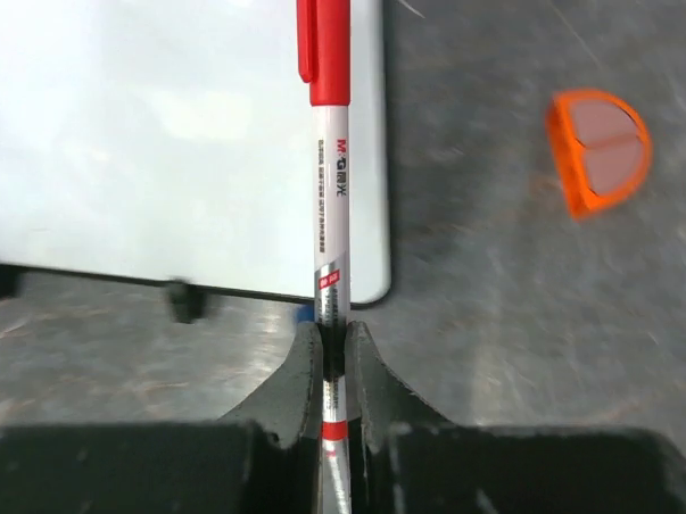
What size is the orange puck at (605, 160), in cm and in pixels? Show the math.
True size: about 6.2 cm
Edges: (585, 89), (618, 202)
Apparent size = sqrt((618 - 585)^2 + (202 - 89)^2) = 118 px
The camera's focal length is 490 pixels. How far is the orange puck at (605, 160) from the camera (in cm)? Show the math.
Depth = focal length * true size / apparent size = 490 * 6.2 / 118 = 25.7 cm
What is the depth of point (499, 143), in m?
0.293
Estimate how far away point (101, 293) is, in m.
0.342
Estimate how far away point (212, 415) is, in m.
0.316
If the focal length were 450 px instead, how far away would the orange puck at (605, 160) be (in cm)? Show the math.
Depth = focal length * true size / apparent size = 450 * 6.2 / 118 = 23.6 cm
